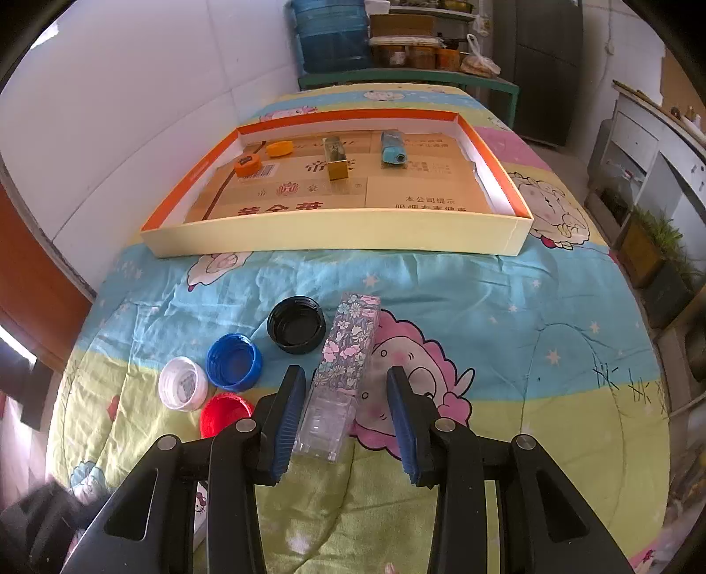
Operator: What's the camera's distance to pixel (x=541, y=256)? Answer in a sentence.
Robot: That's 160 mm.
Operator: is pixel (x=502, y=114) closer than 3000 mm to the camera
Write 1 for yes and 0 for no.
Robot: 1
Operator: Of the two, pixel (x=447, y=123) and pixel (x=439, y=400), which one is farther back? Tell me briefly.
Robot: Pixel (x=447, y=123), by depth.
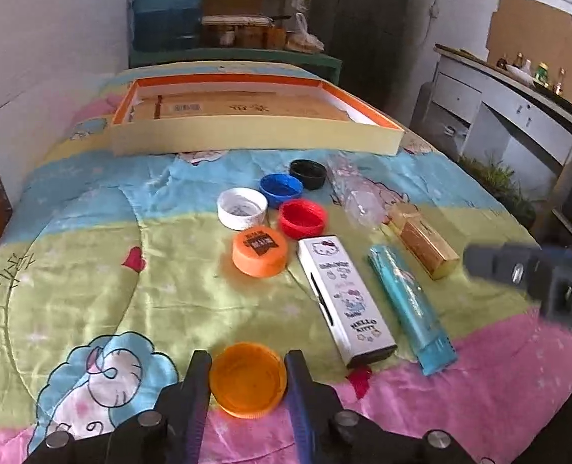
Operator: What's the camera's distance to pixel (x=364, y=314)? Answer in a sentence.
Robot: That's 141 mm.
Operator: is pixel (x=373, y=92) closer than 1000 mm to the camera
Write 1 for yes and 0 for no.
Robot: 0
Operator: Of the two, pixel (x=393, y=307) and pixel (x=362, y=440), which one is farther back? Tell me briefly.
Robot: Pixel (x=393, y=307), by depth.
